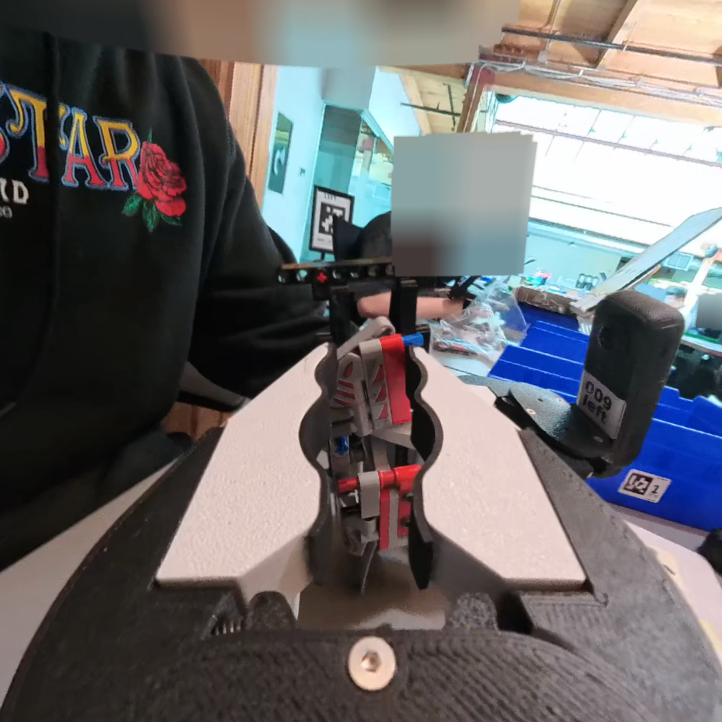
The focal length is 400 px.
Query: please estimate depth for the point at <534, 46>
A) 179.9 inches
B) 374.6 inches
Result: A
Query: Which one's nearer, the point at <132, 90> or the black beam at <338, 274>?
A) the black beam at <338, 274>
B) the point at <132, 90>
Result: A
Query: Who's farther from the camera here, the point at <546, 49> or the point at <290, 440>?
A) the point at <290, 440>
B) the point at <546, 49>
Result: B
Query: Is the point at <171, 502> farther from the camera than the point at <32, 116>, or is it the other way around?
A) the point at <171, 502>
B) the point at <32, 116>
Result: B
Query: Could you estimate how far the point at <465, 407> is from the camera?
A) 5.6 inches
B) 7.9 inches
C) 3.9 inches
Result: C
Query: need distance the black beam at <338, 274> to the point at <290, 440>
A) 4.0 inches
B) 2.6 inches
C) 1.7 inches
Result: A
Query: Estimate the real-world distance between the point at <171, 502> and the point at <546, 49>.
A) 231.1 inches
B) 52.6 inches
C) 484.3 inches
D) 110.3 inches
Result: A
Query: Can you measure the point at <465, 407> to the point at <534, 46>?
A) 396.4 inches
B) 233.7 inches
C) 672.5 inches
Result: B
